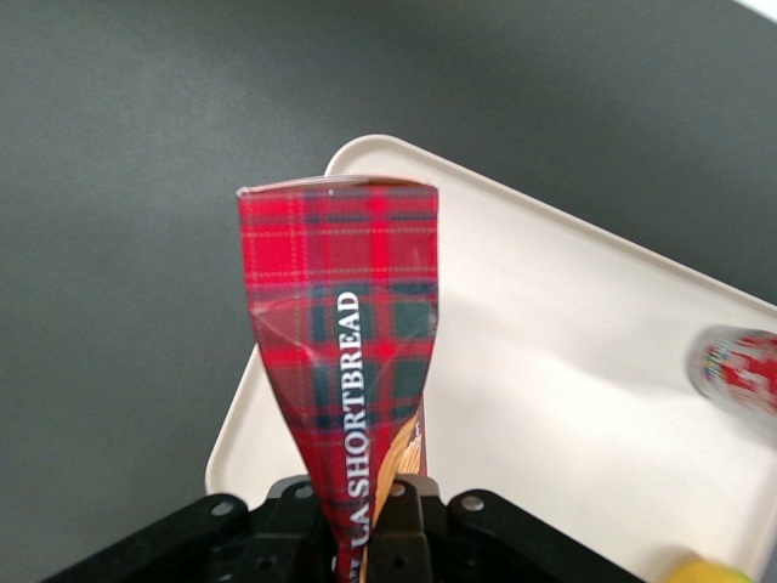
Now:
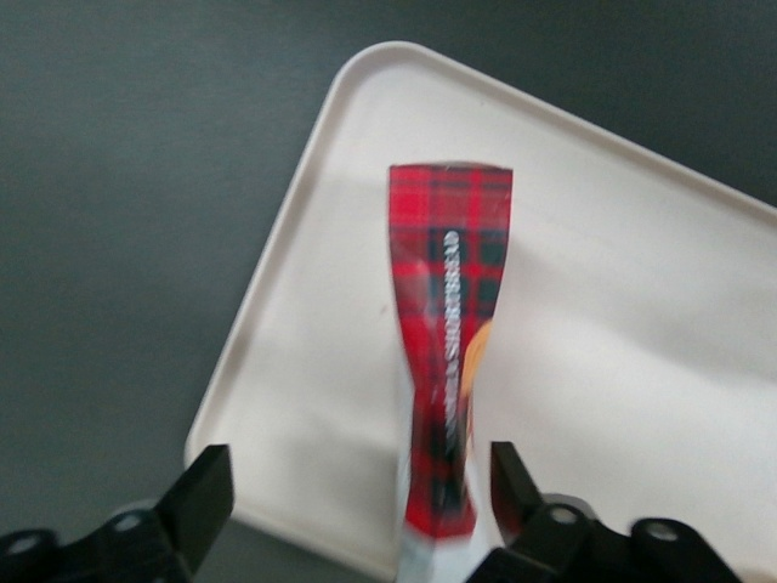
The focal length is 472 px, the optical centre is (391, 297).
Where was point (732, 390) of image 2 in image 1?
[646, 399]
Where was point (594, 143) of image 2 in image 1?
[531, 210]
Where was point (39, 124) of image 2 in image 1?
[73, 199]
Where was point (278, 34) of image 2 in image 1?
[279, 126]
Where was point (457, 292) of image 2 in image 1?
moved
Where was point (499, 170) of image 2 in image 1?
moved
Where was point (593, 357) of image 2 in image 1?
[539, 378]
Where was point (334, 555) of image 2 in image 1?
hidden
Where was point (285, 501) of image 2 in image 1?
hidden
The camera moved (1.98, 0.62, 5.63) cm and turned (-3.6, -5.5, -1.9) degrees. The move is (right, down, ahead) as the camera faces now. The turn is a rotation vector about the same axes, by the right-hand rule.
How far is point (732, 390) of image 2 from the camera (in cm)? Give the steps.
Same point in image 1: (646, 399)
Lens distortion: small
Corrected for the turn = (646, 399) rotated by (3.6, 5.5, 1.9) degrees = (701, 383)
Parallax in x = 701 - 732 = -31 px
Pixels from centre = 701 - 391 = 310 px
Depth = (focal length * move right - pixels from centre * move ahead) / parallax = (472 * 1.98 - 310 * 5.63) / (-31) = (934.56 - 1745.3) / (-31) = -810.74 / (-31) = 26.2 cm
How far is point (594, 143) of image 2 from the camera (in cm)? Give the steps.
Same point in image 1: (531, 210)
Lens distortion: small
Corrected for the turn = (531, 210) rotated by (3.6, 5.5, 1.9) degrees = (588, 181)
Parallax in y = 181 - 143 = 38 px
Pixels from centre = 181 - 297 = -116 px
Depth = (focal length * move down - pixels from centre * move ahead) / parallax = (472 * 0.62 - (-116) * 5.63) / 38 = (292.64 - (-653.08)) / 38 = 945.72 / 38 = 24.9 cm
